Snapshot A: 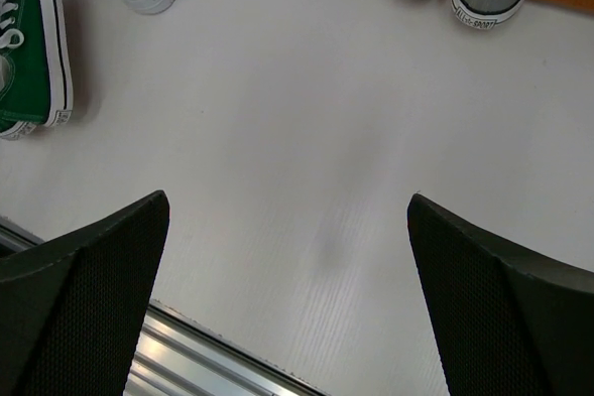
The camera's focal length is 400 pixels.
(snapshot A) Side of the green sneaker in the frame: left.
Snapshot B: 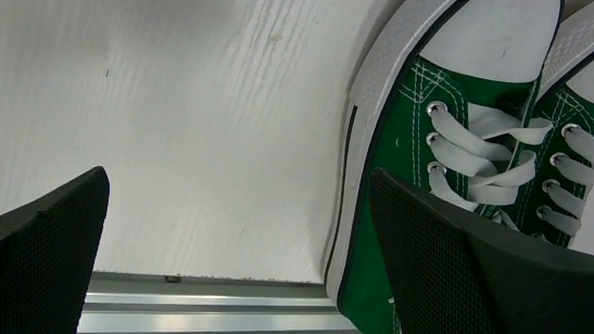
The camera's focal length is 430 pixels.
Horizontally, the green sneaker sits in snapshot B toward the right.
